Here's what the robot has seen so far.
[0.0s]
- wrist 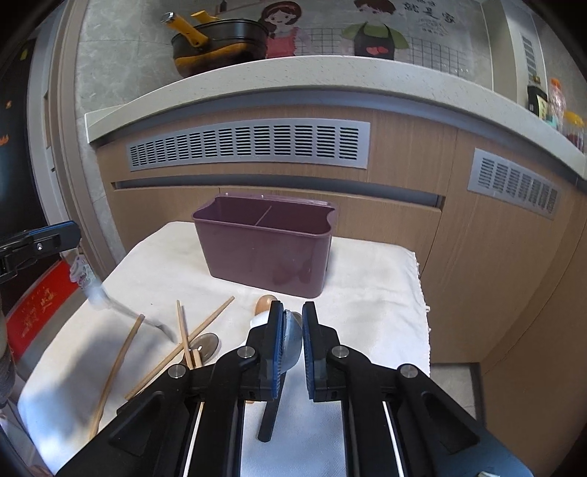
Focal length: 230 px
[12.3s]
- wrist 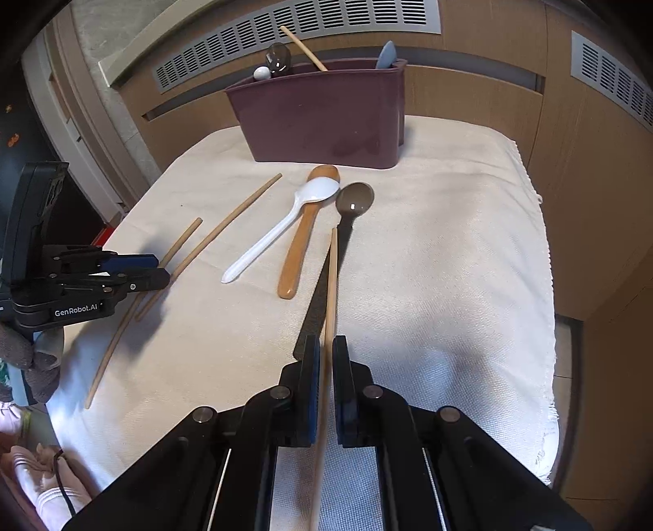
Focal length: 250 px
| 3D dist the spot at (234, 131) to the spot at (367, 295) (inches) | 16.6 |
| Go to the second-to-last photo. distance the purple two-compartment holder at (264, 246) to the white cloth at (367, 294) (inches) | 6.1 |
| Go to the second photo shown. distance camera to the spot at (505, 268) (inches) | 5.3 |
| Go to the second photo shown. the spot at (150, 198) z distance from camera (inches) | 12.5 |
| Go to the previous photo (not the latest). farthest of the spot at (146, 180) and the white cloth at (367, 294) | spot at (146, 180) |
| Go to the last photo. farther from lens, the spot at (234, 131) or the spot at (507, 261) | spot at (234, 131) |
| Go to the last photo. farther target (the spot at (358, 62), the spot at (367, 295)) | spot at (358, 62) |
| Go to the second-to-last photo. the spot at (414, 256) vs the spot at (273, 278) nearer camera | spot at (273, 278) |
